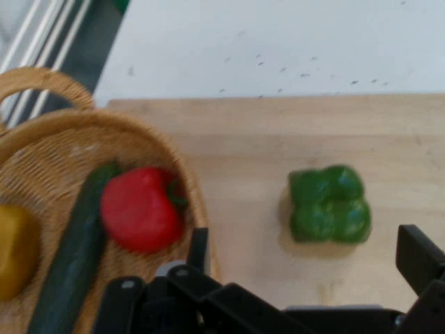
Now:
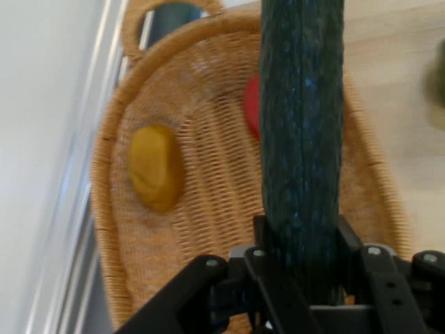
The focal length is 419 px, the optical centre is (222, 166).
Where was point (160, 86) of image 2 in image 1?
[24, 167]
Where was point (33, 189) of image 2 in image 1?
out of view
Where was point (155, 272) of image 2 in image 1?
out of view
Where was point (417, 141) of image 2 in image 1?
[268, 265]
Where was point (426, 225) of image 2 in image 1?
out of view
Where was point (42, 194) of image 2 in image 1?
out of view
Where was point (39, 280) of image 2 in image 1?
out of view
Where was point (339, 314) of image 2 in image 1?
on the gripper
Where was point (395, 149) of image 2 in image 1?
[247, 270]
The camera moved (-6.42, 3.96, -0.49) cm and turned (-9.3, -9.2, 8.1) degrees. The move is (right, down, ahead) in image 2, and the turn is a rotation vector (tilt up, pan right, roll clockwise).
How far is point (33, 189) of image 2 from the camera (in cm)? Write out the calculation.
Match in image 1: out of view, so can't triangulate
Depth ≈ 58.0 cm
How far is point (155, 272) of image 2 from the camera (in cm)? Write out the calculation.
Match in image 1: out of view, so can't triangulate
Depth ≈ 42.7 cm
